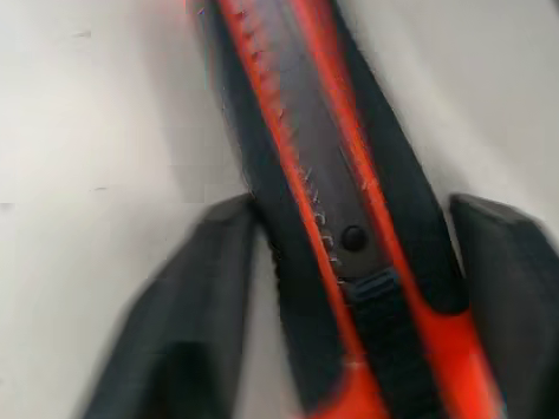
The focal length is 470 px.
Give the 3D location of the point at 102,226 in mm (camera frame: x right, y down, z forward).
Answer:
(-37, 3, 103)

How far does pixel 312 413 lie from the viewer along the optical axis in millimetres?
90

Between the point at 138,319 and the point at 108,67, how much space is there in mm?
62

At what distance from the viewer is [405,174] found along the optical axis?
0.091m

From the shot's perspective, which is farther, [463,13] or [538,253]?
[463,13]

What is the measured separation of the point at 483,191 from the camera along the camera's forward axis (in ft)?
0.324

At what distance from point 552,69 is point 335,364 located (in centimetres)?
8.1

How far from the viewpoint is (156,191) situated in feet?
0.335

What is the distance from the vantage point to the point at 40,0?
0.349ft

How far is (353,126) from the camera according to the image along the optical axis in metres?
0.092

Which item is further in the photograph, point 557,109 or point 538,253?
point 557,109

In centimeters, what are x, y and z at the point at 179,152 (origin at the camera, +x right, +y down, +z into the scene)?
(-2.1, -1.2, 10.2)

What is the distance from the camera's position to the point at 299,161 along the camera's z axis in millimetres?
93

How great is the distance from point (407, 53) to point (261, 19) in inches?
1.31

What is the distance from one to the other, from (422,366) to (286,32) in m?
0.071

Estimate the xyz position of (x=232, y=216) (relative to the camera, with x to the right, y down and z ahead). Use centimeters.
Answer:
(-0.9, 0.1, 9.1)

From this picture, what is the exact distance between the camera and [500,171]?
0.099m

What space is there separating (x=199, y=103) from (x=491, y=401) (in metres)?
0.083

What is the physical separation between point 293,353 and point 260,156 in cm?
3.9

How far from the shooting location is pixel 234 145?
0.100 metres
